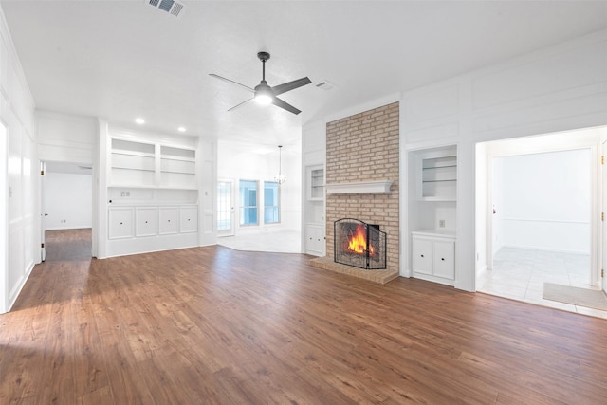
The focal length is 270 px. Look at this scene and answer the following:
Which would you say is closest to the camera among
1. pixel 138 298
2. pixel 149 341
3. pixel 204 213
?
pixel 149 341

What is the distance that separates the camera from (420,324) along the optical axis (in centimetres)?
286

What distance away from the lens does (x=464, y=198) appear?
3963 millimetres

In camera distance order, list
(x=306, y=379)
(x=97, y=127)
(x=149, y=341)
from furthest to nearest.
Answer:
1. (x=97, y=127)
2. (x=149, y=341)
3. (x=306, y=379)

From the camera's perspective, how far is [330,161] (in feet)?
19.4

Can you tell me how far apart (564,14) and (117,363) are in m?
5.24

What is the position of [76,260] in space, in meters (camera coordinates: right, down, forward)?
(-5.03, 1.28, 5.94)

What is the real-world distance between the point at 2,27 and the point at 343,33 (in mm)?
3586

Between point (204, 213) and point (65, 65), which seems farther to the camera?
point (204, 213)

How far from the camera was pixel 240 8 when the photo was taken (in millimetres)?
2580

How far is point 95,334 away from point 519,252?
8433 mm

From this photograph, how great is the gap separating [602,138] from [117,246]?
924 cm

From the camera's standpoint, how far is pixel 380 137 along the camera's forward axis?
16.3 feet

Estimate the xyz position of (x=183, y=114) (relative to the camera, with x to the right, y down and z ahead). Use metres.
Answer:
(-2.58, -1.90, 5.76)

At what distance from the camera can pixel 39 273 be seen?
484 centimetres

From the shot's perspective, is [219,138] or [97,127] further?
[219,138]

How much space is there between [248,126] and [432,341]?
233 inches

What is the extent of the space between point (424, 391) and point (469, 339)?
1.03m

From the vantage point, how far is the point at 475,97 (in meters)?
3.84

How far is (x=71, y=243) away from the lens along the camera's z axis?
8297 mm

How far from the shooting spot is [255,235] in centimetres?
982

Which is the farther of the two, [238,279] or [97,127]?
[97,127]

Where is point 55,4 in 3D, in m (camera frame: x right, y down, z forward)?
(-2.38, -1.90, 2.57)
